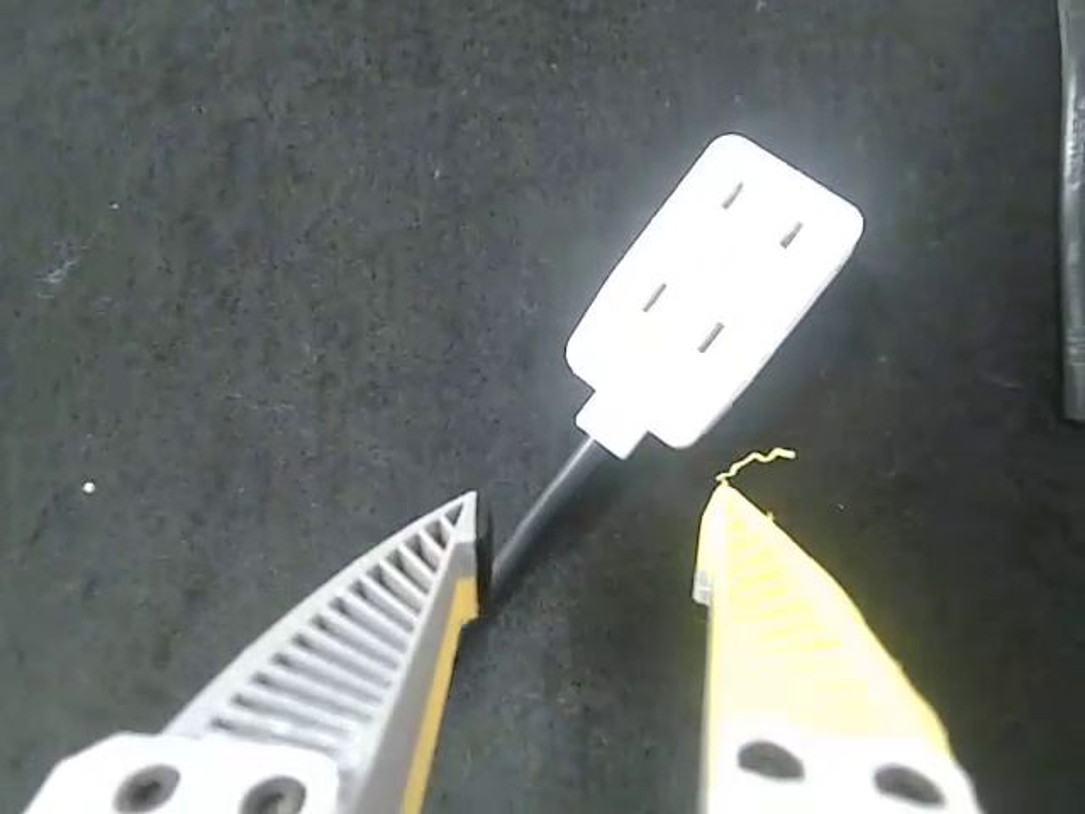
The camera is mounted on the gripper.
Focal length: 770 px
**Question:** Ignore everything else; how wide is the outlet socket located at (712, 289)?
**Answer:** Approximately 3.0 centimetres

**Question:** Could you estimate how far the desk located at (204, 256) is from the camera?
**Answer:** Approximately 17.2 centimetres

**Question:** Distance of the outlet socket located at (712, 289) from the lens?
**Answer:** Approximately 12.8 centimetres

